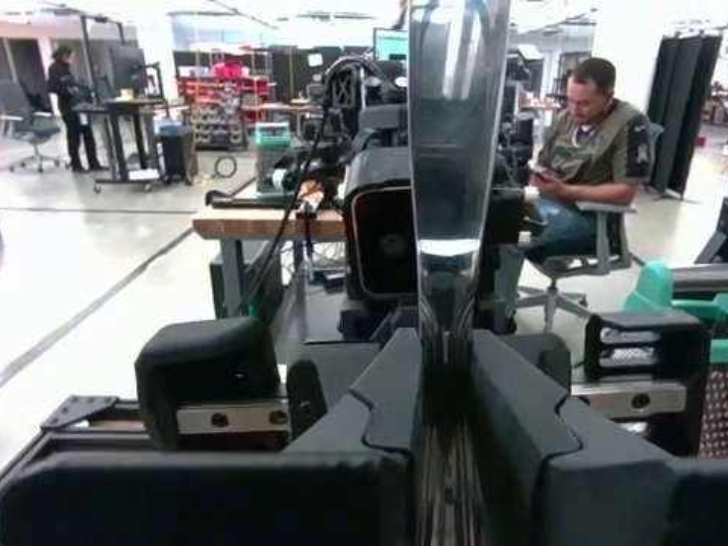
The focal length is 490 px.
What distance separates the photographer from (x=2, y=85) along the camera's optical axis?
568.4cm

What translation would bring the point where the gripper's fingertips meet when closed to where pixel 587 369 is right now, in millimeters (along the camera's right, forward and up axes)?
(56, 49, -12)

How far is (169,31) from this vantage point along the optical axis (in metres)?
5.265

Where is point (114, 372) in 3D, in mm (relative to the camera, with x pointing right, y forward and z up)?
(-1183, 2413, -474)

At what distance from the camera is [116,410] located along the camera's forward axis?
0.617m

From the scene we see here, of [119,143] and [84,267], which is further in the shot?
[119,143]

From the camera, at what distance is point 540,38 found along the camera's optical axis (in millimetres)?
4228

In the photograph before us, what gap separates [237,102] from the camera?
17.829 feet

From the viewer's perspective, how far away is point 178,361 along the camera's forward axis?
0.166 m

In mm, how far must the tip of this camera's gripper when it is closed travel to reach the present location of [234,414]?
87

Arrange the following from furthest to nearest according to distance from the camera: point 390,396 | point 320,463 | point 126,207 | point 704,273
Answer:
point 126,207, point 704,273, point 390,396, point 320,463

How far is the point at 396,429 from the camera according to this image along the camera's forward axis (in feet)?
0.212

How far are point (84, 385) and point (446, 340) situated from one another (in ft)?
8.550

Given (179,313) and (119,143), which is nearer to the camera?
(179,313)

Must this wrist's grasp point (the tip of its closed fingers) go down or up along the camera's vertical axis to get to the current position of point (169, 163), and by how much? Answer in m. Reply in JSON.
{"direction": "up", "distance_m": 1.267}

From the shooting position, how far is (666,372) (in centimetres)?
15.5

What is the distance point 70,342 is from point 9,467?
8.051 ft

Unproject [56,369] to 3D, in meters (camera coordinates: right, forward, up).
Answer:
(-1.469, 2.448, -0.464)

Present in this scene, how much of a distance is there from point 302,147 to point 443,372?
1.594 metres

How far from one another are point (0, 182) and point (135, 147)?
1371 millimetres

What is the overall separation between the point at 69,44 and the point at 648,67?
19.041 ft

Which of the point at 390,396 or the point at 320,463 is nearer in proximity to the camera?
the point at 320,463

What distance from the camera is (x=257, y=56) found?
525.4 centimetres

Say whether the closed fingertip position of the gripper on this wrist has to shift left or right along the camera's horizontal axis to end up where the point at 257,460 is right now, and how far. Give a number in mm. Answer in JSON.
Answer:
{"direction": "left", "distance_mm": 26}

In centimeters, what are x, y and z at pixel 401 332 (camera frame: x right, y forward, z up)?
(0.8, 10.4, -1.3)

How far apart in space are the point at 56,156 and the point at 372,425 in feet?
23.643

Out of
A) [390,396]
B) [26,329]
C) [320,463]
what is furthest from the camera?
[26,329]
